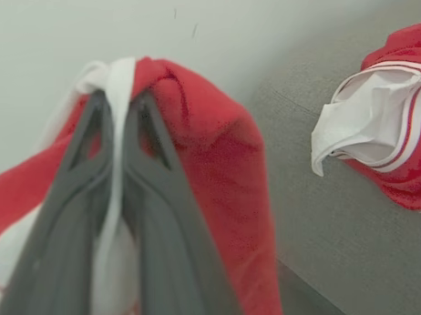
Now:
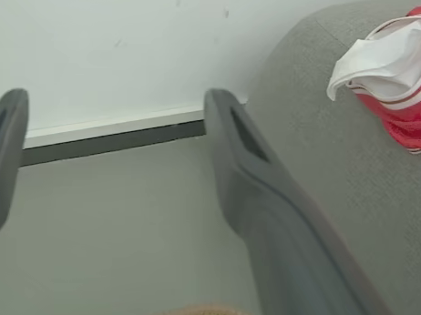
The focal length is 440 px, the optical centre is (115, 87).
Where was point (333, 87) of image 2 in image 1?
[316, 163]
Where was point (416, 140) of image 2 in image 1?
[419, 200]
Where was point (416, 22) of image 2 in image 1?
[375, 75]
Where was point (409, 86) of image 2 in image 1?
[392, 144]
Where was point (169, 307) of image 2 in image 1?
out of view
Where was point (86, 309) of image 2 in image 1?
out of view
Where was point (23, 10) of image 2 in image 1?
out of view
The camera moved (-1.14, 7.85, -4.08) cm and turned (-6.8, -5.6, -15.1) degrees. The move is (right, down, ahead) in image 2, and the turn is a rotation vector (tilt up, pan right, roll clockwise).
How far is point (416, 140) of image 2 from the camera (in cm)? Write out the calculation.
Same point in image 1: (419, 200)
Lens distortion: too large to triangulate
Depth by eye: about 39.9 cm
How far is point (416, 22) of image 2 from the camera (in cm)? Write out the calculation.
Same point in image 1: (375, 75)
Lens distortion: too large to triangulate
Depth by eye: about 41.4 cm
